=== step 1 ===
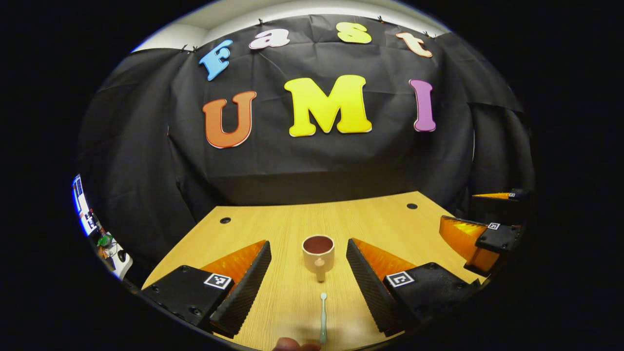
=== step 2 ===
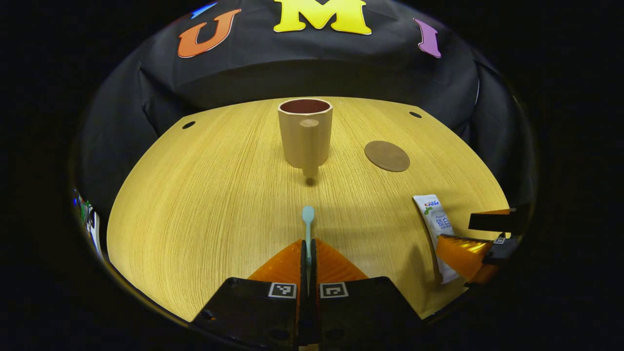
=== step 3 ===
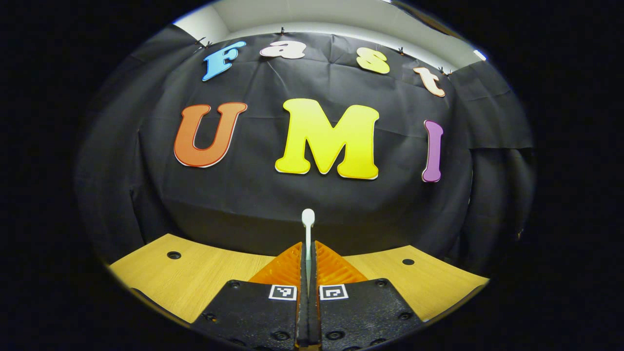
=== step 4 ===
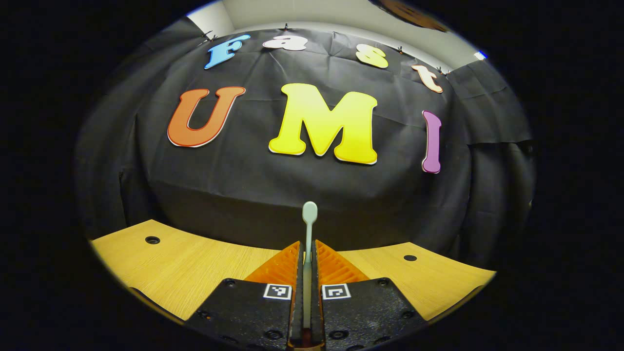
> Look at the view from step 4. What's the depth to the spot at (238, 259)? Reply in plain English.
Around 31.9 centimetres.
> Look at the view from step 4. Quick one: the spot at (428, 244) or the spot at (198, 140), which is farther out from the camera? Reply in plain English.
I think the spot at (428, 244).
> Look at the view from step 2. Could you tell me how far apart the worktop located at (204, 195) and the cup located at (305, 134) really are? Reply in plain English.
I'd say 18.0 centimetres.
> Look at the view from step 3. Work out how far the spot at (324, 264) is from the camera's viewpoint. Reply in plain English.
About 9.7 centimetres from the camera.
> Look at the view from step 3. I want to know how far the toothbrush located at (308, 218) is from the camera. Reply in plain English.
The depth is 15.7 centimetres.
